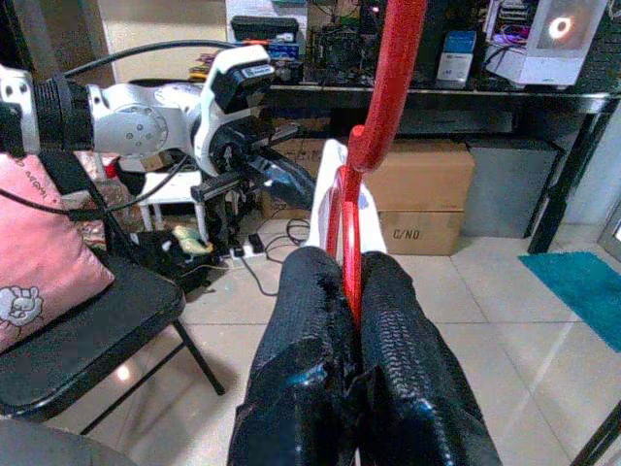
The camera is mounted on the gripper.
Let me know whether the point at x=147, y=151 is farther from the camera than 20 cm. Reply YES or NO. YES
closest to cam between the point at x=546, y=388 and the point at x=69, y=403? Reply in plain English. The point at x=69, y=403 sits closer.
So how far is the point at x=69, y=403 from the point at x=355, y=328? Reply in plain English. The distance is about 82.9 cm.
